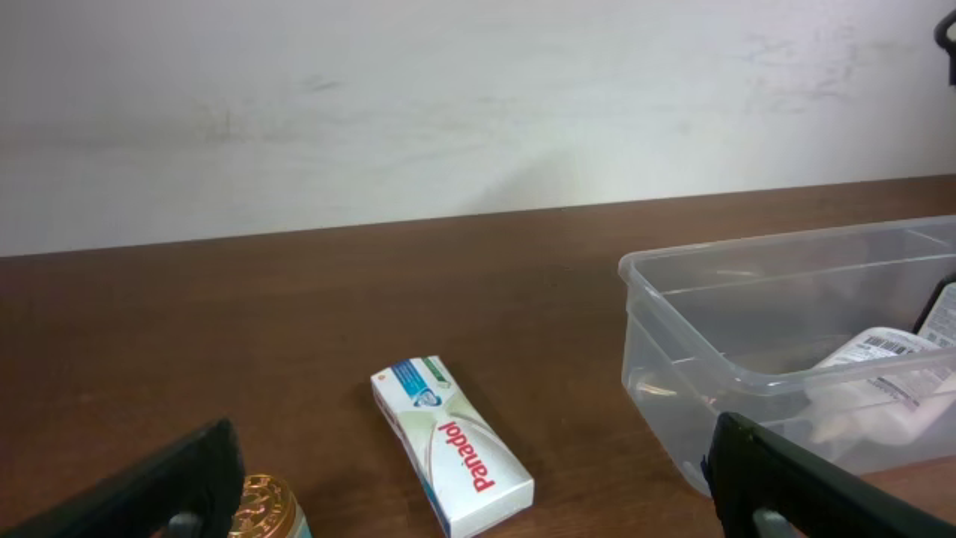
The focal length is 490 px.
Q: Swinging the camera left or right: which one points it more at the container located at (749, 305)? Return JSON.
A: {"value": "right"}
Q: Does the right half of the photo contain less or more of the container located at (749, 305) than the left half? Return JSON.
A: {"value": "more"}
